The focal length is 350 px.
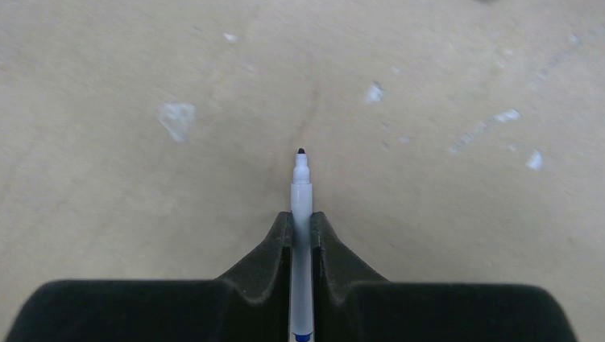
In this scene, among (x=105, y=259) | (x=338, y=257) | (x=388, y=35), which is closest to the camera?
(x=338, y=257)

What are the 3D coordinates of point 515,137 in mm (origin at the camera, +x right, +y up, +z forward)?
(87, 14, 140)

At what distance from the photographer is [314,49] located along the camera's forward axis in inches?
5.67

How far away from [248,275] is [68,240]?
0.132 m

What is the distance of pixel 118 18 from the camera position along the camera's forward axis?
0.151 meters

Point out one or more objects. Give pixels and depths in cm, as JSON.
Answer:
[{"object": "desk", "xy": [120, 187], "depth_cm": 16.0}, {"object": "bare pen", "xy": [301, 187], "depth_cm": 14.1}]

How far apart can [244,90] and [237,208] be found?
51 millimetres

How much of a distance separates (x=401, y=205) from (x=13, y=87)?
182 mm

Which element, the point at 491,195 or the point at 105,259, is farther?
the point at 105,259

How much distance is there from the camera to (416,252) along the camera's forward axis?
149 millimetres

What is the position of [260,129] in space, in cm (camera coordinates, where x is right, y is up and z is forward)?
(-1.8, 1.7, 15.0)

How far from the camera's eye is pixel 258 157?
5.96 inches

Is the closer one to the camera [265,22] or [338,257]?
[338,257]

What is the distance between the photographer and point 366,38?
0.464ft

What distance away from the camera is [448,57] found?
5.47 inches

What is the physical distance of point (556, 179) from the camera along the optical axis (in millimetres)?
140

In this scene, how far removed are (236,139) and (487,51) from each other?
108 millimetres

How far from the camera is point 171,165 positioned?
156 mm
